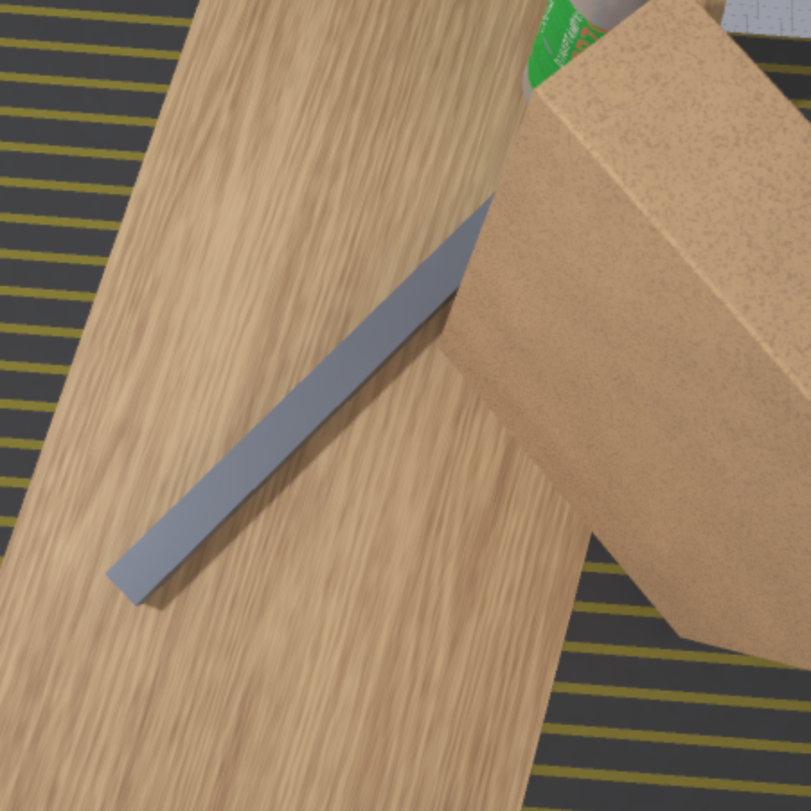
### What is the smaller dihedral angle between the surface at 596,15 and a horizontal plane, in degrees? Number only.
90

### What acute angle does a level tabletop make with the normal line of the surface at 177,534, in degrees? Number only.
90

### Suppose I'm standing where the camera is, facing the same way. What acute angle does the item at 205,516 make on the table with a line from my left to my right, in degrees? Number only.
46

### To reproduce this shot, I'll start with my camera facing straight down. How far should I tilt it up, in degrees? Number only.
10

